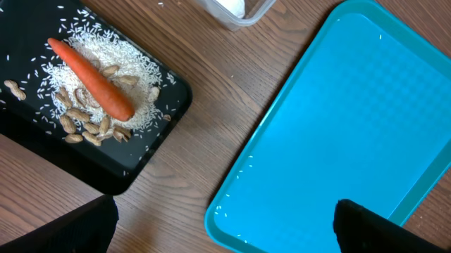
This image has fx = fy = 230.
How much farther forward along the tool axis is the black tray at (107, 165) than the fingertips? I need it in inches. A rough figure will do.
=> 8in
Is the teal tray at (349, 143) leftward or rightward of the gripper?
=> right
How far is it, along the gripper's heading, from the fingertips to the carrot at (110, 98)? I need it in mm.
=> 193mm
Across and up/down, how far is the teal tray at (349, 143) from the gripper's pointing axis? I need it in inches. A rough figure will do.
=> right: 8in, down: 4in
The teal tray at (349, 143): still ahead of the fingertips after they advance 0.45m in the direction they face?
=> no
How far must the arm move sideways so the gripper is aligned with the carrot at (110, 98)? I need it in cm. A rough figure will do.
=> left: 14cm
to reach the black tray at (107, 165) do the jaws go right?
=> no
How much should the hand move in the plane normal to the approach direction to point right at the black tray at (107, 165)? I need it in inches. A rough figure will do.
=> left: 7in, down: 5in
